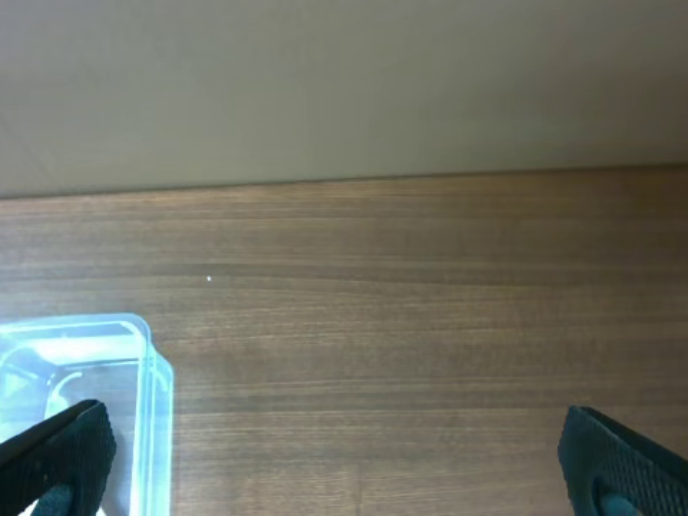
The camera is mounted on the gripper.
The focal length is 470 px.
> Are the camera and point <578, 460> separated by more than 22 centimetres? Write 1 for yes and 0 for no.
0
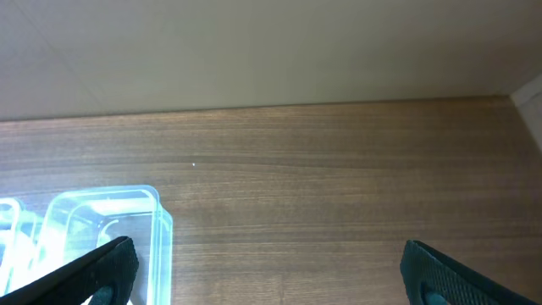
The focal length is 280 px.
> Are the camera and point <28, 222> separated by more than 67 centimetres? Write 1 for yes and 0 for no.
0
